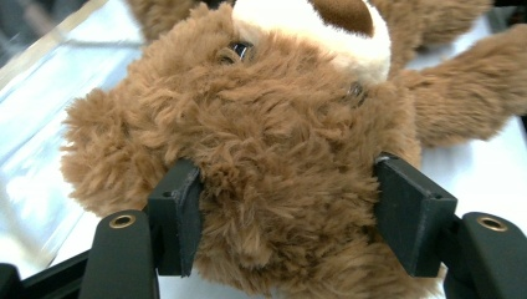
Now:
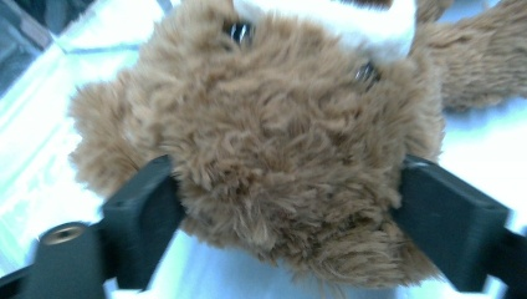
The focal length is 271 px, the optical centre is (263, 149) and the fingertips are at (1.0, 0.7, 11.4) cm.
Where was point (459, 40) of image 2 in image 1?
[423, 84]
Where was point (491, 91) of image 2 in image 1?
[454, 131]
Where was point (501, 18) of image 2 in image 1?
[457, 67]
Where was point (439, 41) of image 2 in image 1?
[406, 84]
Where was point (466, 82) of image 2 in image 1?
[432, 122]
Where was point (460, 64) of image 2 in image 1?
[425, 104]
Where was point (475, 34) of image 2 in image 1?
[436, 79]
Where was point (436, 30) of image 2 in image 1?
[404, 75]
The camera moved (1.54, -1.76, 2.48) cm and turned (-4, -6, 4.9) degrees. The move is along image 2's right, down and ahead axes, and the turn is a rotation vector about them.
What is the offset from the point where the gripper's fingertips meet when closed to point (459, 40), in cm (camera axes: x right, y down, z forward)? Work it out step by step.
Same point in image 1: (423, 84)
Lens distortion: small
Without the rotation = (423, 84) rotated by (4, 6, -4.9) degrees = (460, 42)
Shift in y = 42 - 40 = 2 px, too small to triangulate
Depth ≈ 16.2 cm
Right of the camera = (x - centre x) * depth / focal length = (459 - 263) * 16.2 / 271 = 11.7 cm
Down from the camera = (y - centre y) * depth / focal length = (40 - 149) * 16.2 / 271 = -6.5 cm
From the fingertips = (right, down, depth) - fingertips = (11.7, -6.5, 16.2) - (1.0, 0.7, 11.4) = (10.7, -7.2, 4.8) cm
Between the fingers? no
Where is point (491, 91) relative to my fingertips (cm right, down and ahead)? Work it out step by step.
Same point in image 1: (454, 131)
Lens distortion: small
Without the rotation = (454, 131) rotated by (4, 6, -4.9) degrees = (499, 90)
Shift in x = 499 - 491 = 8 px, too small to triangulate
Depth ≈ 15.7 cm
Right of the camera ≈ 13.4 cm
Down from the camera ≈ -3.4 cm
From the fingertips = (right, down, depth) - fingertips = (13.4, -3.4, 15.7) - (1.0, 0.7, 11.4) = (12.4, -4.1, 4.3) cm
Between the fingers? no
